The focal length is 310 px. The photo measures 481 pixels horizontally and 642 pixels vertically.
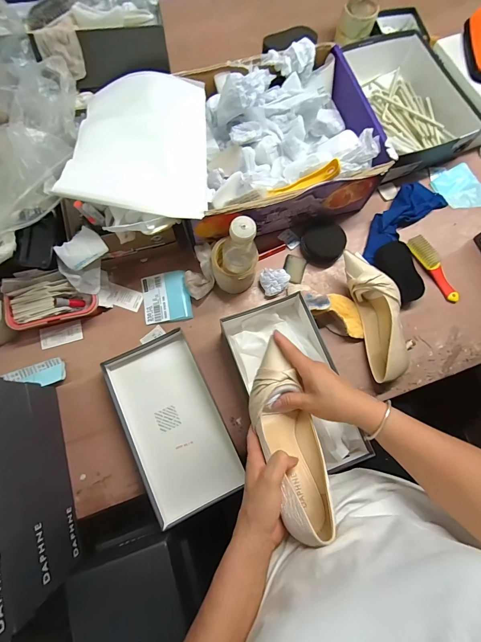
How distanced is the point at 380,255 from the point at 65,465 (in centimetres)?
73.2

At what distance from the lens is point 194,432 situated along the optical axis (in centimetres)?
57.7

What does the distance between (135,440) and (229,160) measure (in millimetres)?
582

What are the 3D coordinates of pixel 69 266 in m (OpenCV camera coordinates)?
(-0.304, -0.097, 0.555)

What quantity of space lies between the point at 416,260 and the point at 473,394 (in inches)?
27.04

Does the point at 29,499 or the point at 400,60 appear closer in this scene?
the point at 29,499

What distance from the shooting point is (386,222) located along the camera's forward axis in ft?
2.19

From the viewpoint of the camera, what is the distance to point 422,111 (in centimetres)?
74.9

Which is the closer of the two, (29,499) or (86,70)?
(29,499)

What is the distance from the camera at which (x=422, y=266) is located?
0.67 m

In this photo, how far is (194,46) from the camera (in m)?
0.88

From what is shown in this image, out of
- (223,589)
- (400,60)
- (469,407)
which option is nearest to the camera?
(223,589)

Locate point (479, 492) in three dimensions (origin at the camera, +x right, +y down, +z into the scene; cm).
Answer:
(23.9, 17.1, 31.2)

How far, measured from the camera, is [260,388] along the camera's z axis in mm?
434

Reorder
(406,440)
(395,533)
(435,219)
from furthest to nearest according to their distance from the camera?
(435,219) → (406,440) → (395,533)

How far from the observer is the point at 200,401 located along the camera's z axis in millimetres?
585

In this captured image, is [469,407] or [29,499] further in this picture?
[469,407]

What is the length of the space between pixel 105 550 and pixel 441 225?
93.4 cm

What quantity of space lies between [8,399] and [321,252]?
59.4cm

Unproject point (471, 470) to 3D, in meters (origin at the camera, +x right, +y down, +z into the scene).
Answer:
(0.238, 0.154, 0.322)

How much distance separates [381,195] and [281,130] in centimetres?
27.6

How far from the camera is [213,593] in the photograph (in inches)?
12.49

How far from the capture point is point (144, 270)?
658mm
